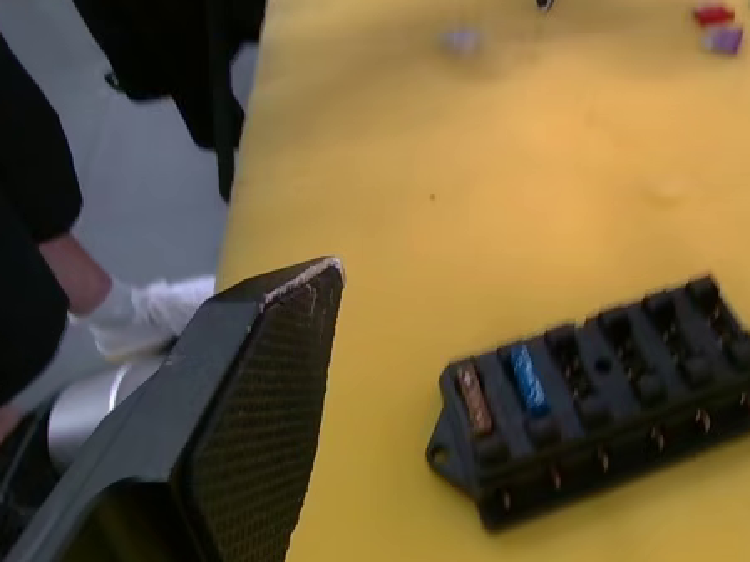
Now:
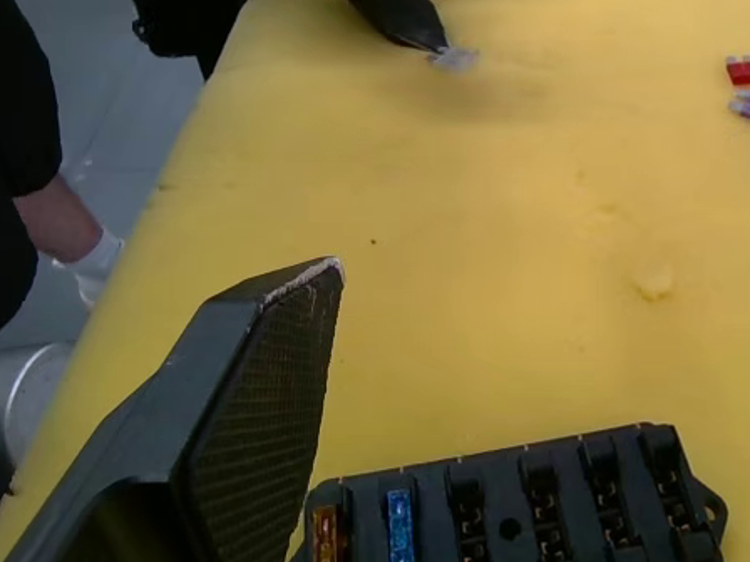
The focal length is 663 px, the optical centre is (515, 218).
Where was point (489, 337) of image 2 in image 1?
[546, 251]
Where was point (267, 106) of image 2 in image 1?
[310, 105]
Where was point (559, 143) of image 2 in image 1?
[567, 95]
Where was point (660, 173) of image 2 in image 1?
[655, 106]
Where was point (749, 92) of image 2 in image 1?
[715, 30]
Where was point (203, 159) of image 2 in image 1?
[268, 157]
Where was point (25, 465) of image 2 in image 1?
hidden
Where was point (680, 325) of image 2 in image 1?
[696, 217]
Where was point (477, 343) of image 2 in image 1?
[538, 257]
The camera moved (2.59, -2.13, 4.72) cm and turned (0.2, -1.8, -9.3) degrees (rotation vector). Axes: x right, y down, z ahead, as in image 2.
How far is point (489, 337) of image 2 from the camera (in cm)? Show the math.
Same point in image 1: (546, 251)
Lens distortion: small
Without the rotation = (546, 251) rotated by (-0.2, 1.8, 9.3) degrees = (561, 260)
Shift in y = 260 - 337 = -77 px
Pixels from centre = 260 - 218 = 42 px
Depth = (focal length × move down - pixels from centre × move ahead) / shift = (663 × (-2.13) - 42 × 4.72) / (-77) = (-1412.19 - 198.24) / (-77) = -1610.43 / (-77) = 20.9 cm
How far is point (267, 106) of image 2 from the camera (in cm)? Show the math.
Same point in image 1: (310, 105)
Lens distortion: small
Without the rotation = (310, 105) rotated by (-0.2, 1.8, 9.3) degrees = (353, 79)
Shift in x = 353 - 267 = 86 px
Pixels from centre = 353 - 515 = -162 px
Depth = (focal length × move right - pixels from centre × move ahead) / shift = (663 × 2.59 - (-162) × 4.72) / 86 = (1717.17 - (-764.64)) / 86 = 2481.81 / 86 = 28.9 cm
